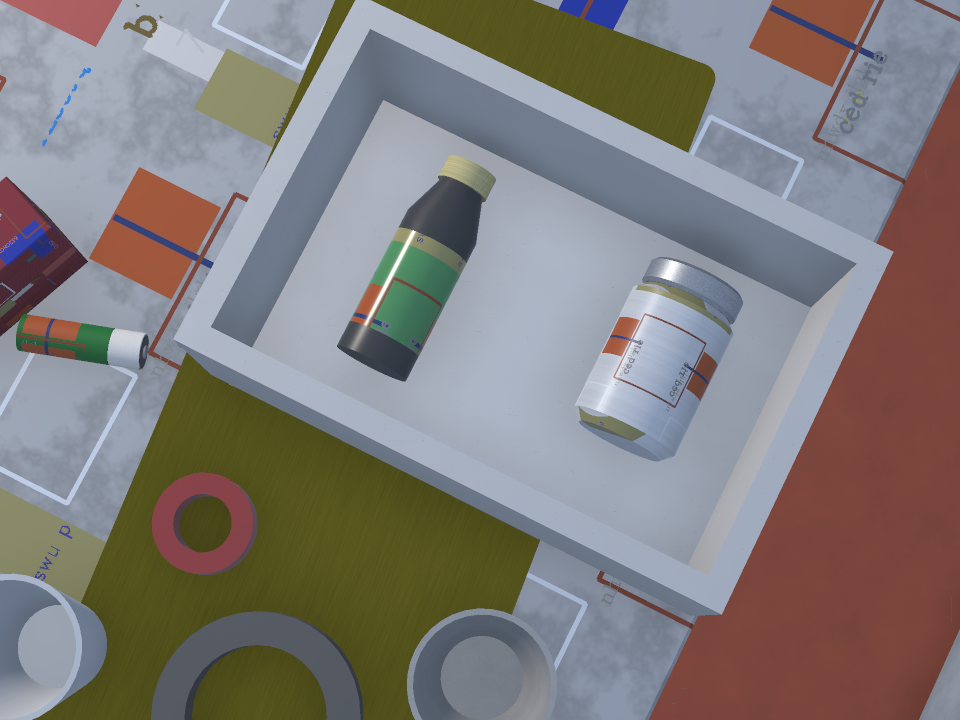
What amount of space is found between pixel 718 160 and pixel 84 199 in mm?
366

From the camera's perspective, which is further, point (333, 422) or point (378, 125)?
point (378, 125)

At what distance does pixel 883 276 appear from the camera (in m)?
1.87

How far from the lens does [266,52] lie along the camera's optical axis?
97.7cm

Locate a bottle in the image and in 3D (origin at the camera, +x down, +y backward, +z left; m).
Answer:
[418,271], at (-0.048, -0.909, 0.033)

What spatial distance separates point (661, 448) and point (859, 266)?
0.467 feet

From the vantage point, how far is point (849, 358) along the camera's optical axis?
1.86 meters

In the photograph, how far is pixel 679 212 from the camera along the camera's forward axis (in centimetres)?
89.7

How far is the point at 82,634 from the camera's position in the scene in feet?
2.71

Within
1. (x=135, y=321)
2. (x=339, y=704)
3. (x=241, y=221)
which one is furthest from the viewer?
(x=135, y=321)

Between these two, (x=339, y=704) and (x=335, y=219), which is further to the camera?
(x=335, y=219)

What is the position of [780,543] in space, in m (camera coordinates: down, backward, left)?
(0.200, -1.824, -0.327)

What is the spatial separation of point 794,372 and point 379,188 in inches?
10.25

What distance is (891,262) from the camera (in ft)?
6.14

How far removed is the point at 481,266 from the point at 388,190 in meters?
0.07

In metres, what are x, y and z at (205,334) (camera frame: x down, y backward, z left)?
(-0.013, -0.828, 0.136)

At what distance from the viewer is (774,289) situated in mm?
950

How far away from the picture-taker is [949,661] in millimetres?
1788
